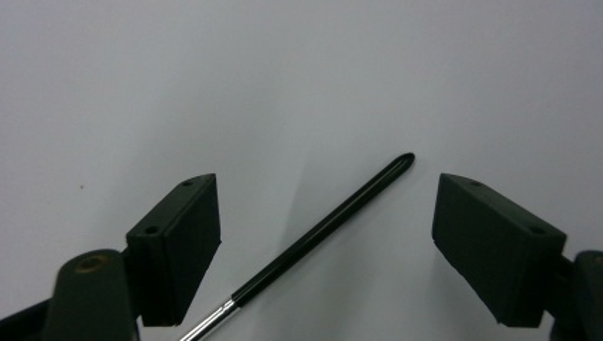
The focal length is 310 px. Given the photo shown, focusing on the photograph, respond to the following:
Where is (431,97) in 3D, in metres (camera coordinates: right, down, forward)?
(0.062, -0.035, 0.146)

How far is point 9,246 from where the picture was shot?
0.562 ft

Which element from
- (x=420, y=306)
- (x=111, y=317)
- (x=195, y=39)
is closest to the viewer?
(x=111, y=317)

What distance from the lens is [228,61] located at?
6.82 inches

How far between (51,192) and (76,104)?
0.055m

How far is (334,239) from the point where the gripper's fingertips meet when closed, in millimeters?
35

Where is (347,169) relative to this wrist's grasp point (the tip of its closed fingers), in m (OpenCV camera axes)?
(0.012, -0.008, 0.032)

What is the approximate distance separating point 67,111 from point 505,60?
0.799ft

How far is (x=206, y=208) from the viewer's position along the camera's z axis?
8.8 centimetres

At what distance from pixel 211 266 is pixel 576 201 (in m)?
0.160

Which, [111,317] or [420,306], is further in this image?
[420,306]

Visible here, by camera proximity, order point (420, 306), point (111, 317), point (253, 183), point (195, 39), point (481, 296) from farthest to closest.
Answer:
point (195, 39), point (253, 183), point (420, 306), point (481, 296), point (111, 317)

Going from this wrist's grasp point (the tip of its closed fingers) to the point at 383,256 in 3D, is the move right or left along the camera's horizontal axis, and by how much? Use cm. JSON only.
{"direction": "right", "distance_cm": 2.6}

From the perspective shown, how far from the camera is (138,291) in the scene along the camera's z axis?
6.8 centimetres

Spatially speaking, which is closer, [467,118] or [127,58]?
[467,118]

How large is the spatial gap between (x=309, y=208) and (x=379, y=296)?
0.158ft

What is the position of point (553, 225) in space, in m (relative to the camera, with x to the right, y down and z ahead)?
(0.102, 0.022, 0.124)

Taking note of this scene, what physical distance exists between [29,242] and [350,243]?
6.92 inches

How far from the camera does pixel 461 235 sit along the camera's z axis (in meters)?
0.085

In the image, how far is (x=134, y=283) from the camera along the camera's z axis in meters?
0.068

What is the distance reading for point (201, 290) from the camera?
5.70 inches

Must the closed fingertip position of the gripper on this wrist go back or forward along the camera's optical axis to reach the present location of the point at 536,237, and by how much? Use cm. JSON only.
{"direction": "back", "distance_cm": 5.1}

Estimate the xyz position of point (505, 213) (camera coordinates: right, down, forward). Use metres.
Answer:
(0.047, 0.010, 0.071)

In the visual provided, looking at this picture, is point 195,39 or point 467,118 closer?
point 467,118

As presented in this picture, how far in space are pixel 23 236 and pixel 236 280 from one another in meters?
0.129

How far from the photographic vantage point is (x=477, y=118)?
0.459 feet

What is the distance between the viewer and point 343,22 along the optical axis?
165 millimetres
